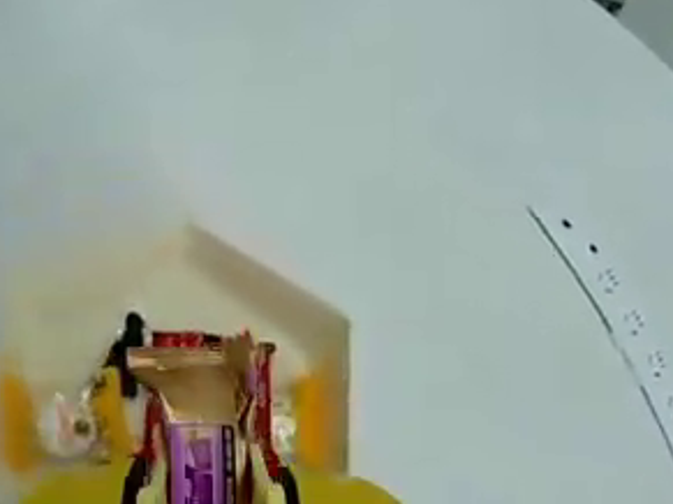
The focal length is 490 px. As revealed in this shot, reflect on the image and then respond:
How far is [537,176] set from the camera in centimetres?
43.1

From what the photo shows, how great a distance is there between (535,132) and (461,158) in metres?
0.117

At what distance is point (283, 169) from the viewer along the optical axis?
372 mm

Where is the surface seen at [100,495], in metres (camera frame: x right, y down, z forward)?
(-0.043, 0.048, 0.079)

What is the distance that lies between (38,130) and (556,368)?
45.3 cm

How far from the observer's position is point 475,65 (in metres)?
0.517

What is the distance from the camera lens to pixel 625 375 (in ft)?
1.100

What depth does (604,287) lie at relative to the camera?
1.236 feet

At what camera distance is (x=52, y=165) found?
33.3 centimetres

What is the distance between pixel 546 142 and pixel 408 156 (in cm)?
17.3

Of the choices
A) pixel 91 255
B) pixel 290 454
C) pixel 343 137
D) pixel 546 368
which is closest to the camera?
pixel 290 454

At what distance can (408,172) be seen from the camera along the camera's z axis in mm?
397

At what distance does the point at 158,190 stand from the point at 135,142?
58 mm

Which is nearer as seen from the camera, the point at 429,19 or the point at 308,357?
the point at 308,357

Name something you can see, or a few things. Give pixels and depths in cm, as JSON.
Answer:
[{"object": "snack packet", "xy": [202, 475], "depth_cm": 11.6}, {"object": "hexagonal tray", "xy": [234, 290], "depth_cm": 29.6}]

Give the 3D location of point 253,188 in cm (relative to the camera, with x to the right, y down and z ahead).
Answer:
(-6.1, -4.7, 35.7)

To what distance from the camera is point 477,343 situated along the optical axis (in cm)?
32.4
